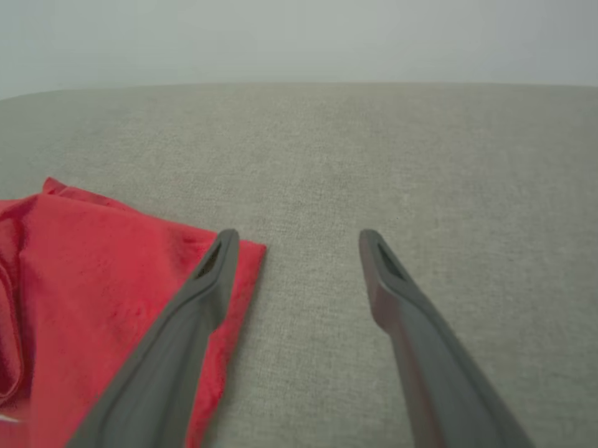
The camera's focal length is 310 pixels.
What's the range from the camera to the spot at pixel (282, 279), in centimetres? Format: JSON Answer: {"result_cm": 20.9}
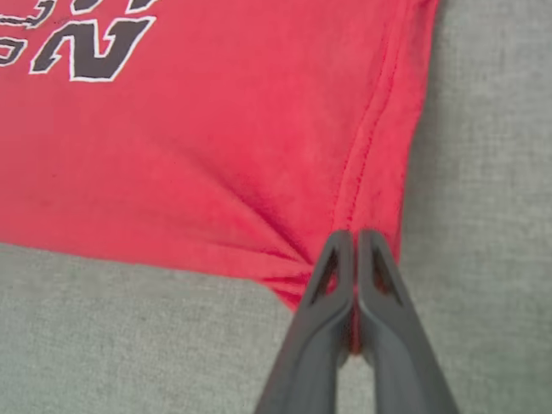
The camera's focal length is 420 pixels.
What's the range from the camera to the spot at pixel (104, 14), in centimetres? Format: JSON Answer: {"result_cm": 25.4}
